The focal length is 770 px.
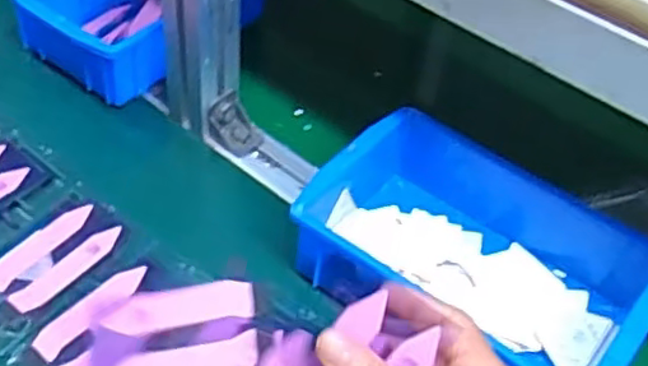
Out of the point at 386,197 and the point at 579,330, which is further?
the point at 386,197

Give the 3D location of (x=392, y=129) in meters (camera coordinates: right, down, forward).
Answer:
(0.047, -0.037, 0.541)

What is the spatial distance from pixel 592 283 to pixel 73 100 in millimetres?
405

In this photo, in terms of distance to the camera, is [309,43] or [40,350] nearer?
[40,350]

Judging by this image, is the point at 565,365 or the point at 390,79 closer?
the point at 565,365

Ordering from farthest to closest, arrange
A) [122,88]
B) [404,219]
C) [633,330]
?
[122,88]
[404,219]
[633,330]

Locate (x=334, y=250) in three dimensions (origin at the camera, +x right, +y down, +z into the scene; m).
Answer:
(0.006, 0.042, 0.481)

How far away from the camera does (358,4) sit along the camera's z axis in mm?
875

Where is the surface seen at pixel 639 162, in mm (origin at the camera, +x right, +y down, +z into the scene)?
(233, -15, 598)

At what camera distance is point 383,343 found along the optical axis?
364mm

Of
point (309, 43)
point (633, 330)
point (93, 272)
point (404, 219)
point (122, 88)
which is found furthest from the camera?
point (309, 43)

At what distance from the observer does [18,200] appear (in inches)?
20.76

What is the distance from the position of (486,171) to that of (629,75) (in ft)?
0.602

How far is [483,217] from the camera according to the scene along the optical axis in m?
0.559

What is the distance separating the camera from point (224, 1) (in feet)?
1.717

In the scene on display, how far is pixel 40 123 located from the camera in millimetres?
578

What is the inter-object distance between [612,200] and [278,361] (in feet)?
1.158

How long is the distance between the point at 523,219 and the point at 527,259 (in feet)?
0.102

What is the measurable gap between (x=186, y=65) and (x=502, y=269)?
0.260m

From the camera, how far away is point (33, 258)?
496 millimetres

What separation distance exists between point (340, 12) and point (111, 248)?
0.474 meters

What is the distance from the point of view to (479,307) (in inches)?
19.42

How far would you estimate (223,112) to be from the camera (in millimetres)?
581
